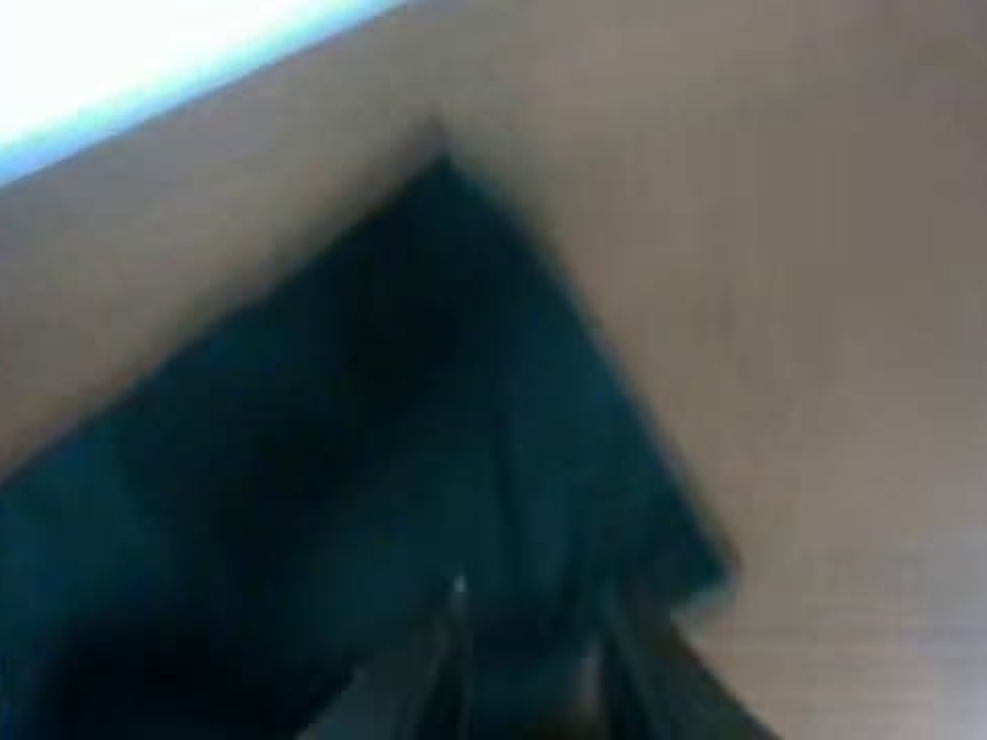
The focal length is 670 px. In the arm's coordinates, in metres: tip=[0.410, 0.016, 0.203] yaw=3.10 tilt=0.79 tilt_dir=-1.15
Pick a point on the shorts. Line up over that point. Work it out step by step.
Shorts: at (336, 453)
Going straight down, the gripper lands at: (740, 567)
Gap right in the picture ≈ -0.217 m
Gap up in the picture ≈ 0.059 m
Picture right, in the arm's axes = (cos(yaw), sin(yaw)) = (cos(3.10), sin(3.10)) = (-0.999, 0.042)
Picture up, in the arm's axes = (-sin(yaw), cos(yaw)) = (-0.042, -0.999)
Move = gap right × picture right + gap up × picture up = -0.217 × (-0.999, 0.042) + 0.059 × (-0.042, -0.999) = (0.214, -0.068) m
New position = tip + move = (0.410, 0.016) + (0.214, -0.068) = (0.624, -0.052) m
Distance to move = √(0.214² + (-0.068)²) = 0.225 m
Lined up before moving (within 0.02 m)? 0.225 ≥ 0.02, so no
